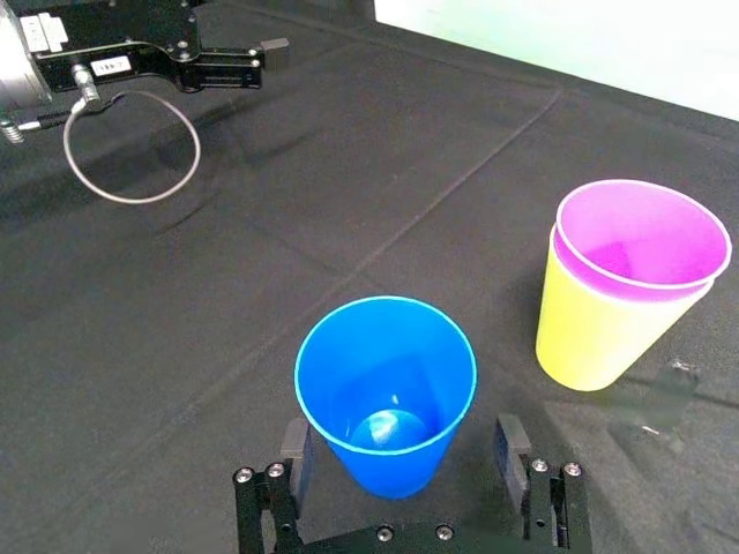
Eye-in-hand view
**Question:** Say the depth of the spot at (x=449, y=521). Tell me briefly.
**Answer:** Estimated at 7.9 in.

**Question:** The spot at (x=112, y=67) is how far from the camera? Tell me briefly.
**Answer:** It's roughly 11.0 in from the lens.

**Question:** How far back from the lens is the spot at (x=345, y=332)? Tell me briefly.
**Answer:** 7.3 in.

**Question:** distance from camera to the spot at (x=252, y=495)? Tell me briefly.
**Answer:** Around 5.7 in.

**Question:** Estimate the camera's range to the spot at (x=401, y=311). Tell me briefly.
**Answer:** It's roughly 7.2 in from the lens.

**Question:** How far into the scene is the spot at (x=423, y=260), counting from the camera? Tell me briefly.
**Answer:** 12.0 in, roughly.

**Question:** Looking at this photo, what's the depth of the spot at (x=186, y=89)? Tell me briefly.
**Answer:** Somewhere near 11.6 in.

